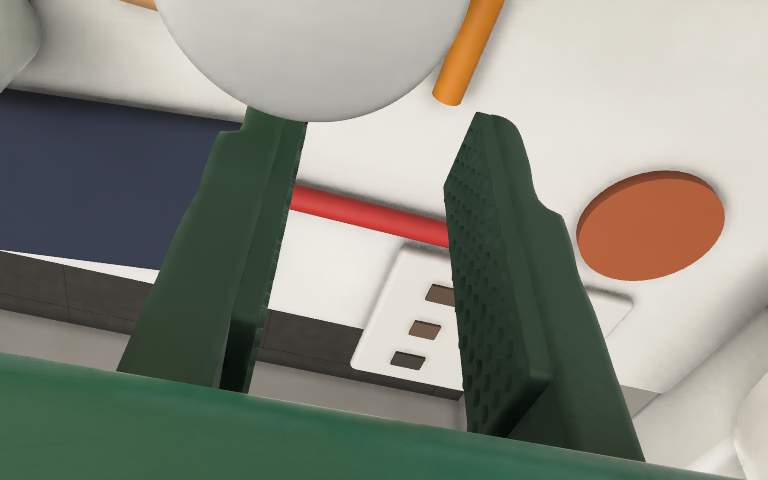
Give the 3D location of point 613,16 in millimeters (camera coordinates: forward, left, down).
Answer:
(278, -108, -105)

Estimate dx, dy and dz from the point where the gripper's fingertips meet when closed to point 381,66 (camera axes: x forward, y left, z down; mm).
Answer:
(-81, 1, 15)

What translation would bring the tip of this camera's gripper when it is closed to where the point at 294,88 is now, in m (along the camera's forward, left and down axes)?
(-0.081, 0.010, 0.017)

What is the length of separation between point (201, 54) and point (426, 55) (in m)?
0.023

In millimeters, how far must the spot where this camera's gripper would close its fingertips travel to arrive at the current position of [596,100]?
203

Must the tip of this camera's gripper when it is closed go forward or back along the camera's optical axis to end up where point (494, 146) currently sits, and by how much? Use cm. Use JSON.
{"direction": "back", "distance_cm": 2.3}

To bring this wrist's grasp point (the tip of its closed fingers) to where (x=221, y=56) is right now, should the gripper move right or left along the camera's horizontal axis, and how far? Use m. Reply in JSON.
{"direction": "left", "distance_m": 0.017}

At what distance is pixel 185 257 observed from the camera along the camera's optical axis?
74 millimetres

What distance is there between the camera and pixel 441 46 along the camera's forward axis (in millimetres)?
60

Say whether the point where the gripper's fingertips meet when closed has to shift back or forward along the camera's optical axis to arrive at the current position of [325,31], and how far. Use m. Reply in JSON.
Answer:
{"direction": "back", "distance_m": 0.084}

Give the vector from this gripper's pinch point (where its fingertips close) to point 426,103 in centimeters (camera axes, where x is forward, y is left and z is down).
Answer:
(17.1, -2.2, -4.0)

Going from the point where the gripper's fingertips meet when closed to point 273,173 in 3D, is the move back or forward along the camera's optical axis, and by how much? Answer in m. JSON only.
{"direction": "back", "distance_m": 0.050}

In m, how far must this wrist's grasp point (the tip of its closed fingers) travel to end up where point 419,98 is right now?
0.175

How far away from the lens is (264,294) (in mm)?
74

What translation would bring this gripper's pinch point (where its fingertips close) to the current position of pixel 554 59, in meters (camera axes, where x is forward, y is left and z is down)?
(0.151, -0.085, -0.057)

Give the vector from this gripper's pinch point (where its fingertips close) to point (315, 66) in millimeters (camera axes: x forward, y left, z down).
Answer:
(-82, 7, 15)

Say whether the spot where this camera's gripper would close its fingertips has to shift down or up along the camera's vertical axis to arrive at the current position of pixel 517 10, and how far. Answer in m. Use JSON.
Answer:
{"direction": "up", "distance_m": 0.075}

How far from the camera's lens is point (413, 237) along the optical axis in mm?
359
